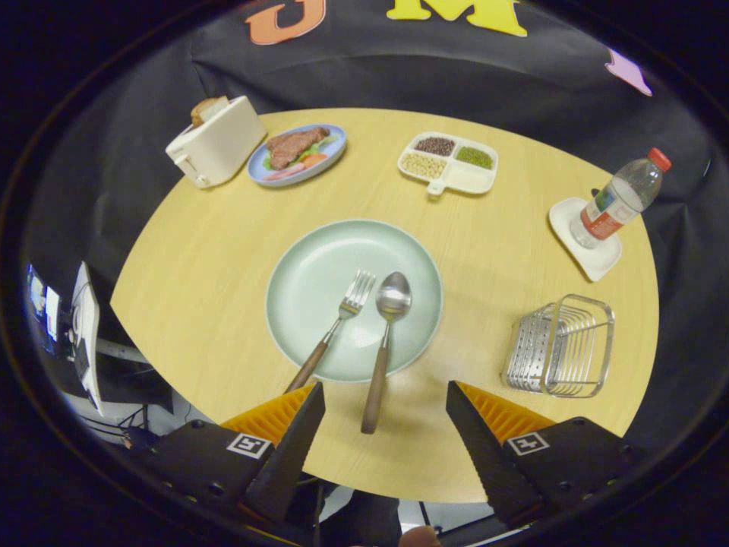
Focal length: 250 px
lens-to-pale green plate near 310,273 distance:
0.29 m
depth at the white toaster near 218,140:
0.32 m
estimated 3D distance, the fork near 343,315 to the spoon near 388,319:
0.05 m
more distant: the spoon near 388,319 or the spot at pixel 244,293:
the spot at pixel 244,293
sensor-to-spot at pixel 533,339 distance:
0.20 m
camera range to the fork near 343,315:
0.26 m
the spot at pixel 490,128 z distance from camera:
0.42 m
